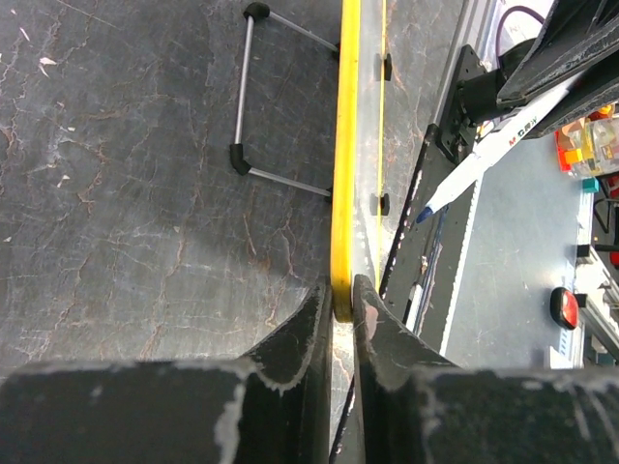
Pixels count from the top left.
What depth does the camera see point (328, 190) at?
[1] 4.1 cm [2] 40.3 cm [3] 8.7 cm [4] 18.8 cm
[2] 40.3 cm
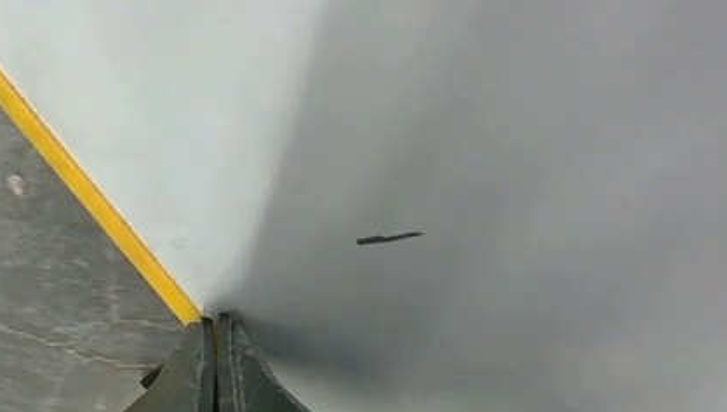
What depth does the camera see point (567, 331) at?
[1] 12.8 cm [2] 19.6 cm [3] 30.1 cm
[2] 19.6 cm
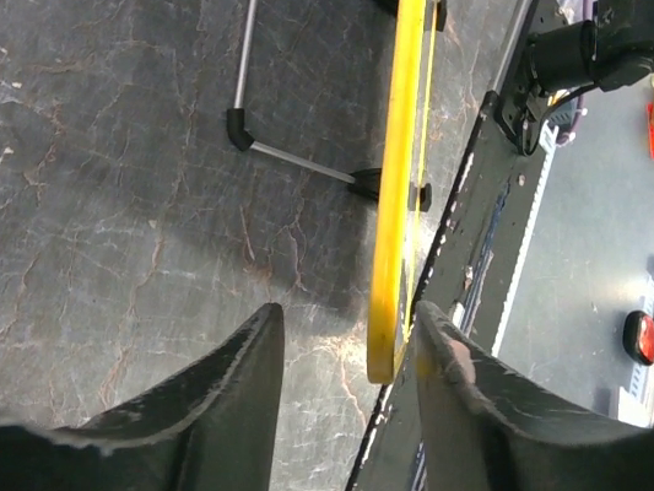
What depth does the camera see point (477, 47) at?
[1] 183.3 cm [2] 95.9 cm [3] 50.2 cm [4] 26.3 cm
[3] 50.2 cm
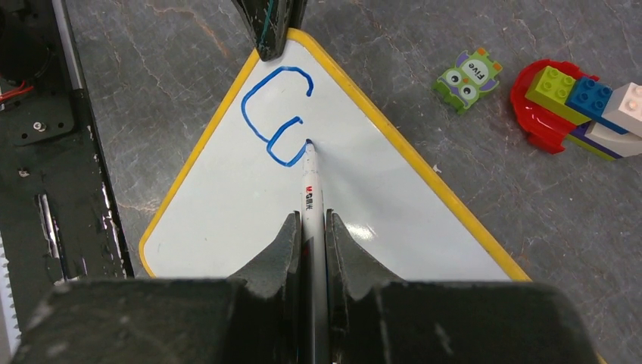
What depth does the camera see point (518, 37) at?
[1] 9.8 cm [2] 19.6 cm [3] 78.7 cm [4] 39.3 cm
[4] 39.3 cm
